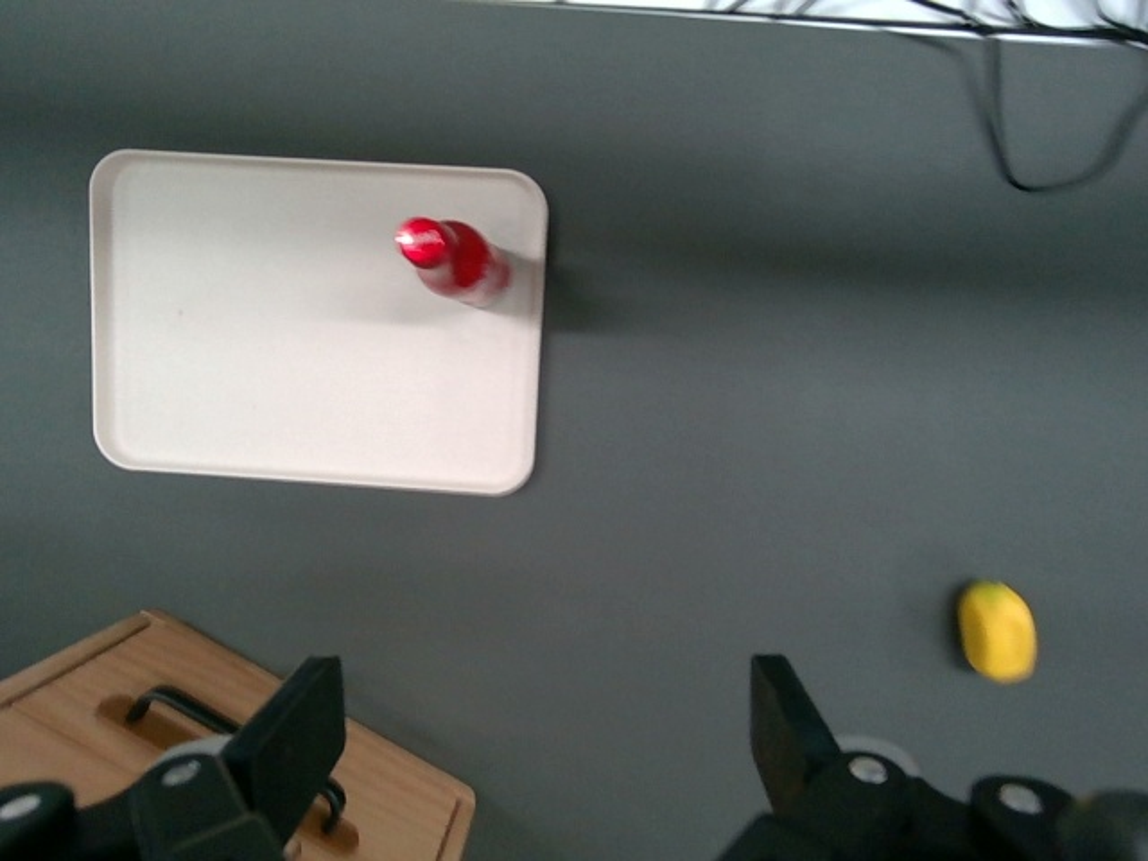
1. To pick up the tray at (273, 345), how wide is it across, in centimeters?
26
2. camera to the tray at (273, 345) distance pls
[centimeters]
58
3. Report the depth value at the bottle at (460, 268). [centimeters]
42
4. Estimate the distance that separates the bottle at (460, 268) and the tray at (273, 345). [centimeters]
25
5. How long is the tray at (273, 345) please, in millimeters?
380
